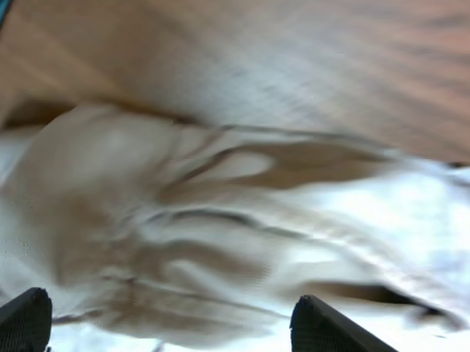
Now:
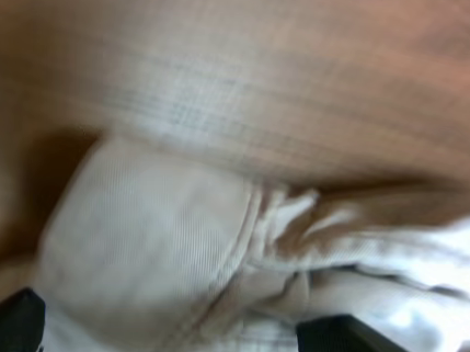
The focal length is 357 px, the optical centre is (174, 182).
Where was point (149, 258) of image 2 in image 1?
[300, 214]
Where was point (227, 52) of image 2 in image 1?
[384, 95]
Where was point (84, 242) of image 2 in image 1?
[264, 195]
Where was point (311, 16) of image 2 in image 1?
[450, 81]
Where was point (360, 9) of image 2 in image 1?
out of view
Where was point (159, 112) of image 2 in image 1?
[328, 125]
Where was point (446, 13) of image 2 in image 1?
out of view
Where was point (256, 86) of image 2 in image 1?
[396, 120]
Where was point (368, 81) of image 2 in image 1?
out of view
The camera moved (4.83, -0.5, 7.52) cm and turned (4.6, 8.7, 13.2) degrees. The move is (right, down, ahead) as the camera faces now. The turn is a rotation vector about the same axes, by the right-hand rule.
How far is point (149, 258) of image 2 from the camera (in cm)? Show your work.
In image 1: (300, 214)
Lens distortion: small
Without the rotation = (300, 214) rotated by (-4.6, -8.7, -13.2) degrees = (250, 218)
Disparity in x = 250 - 149 = 101 px
Pixels from centre = 250 - 174 = 76 px
Depth = (focal length · move right - pixels from centre · move ahead) / disparity = (357 · 4.83 - 76 · 7.52) / 101 = (1724.31 - 571.52) / 101 = 1152.79 / 101 = 11.4 cm
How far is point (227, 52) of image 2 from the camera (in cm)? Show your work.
In image 1: (384, 95)
Lens distortion: small
Without the rotation = (384, 95) rotated by (-4.6, -8.7, -13.2) degrees = (294, 94)
Disparity in x = 294 - 227 = 67 px
Pixels from centre = 294 - 174 = 120 px
Depth = (focal length · move right - pixels from centre · move ahead) / disparity = (357 · 4.83 - 120 · 7.52) / 67 = (1724.31 - 902.4) / 67 = 821.91 / 67 = 12.3 cm
